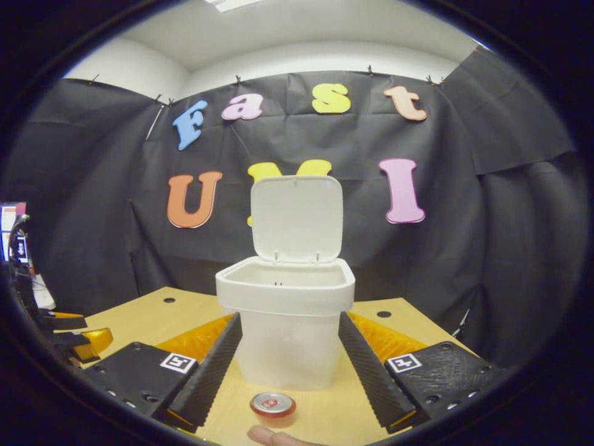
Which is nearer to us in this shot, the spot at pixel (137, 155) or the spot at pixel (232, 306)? spot at pixel (232, 306)
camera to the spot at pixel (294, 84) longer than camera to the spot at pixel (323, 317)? Yes.
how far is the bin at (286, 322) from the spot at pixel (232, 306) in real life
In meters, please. 0.078
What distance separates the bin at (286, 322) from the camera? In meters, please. 0.234
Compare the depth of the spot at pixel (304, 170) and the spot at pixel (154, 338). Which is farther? spot at pixel (304, 170)
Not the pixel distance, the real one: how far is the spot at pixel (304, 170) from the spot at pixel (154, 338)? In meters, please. 0.875
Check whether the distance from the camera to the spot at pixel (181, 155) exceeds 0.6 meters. Yes.
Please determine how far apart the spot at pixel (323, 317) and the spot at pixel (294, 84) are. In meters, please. 1.196
